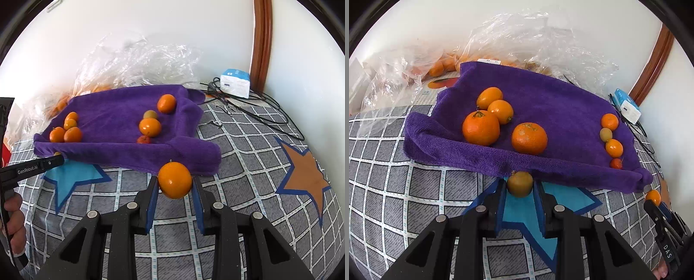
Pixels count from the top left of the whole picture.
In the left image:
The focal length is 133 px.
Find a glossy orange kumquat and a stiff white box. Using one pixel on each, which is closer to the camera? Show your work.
Glossy orange kumquat: pixel (175, 180), depth ~ 10.5 cm
Stiff white box: pixel (236, 82), depth ~ 31.2 cm
Depths: 10.5 < 31.2
Closer to the camera: glossy orange kumquat
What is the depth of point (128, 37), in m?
0.310
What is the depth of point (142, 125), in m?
0.204
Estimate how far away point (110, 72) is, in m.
0.350
